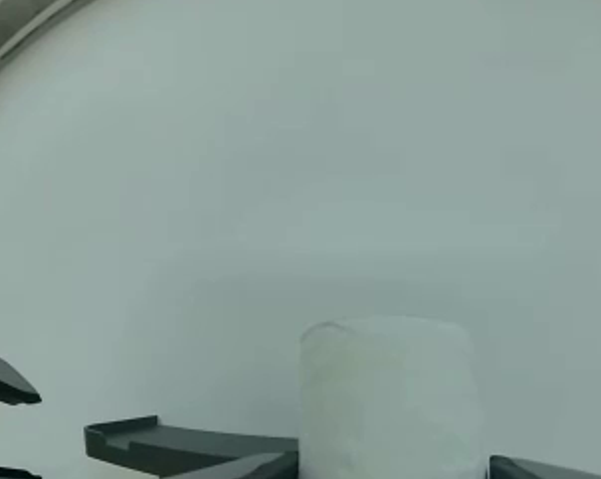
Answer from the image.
**What distance is the spot at (486, 336) from the camera at in centimeters? Digits only.**
20.9

**Estimate the true distance between the spot at (291, 146) and the spot at (207, 340). Answer in centimeters. Digits only.**
21.9

**How far away from the viewer does the spot at (550, 231) sit in centimeters? Digits only.**
22.8

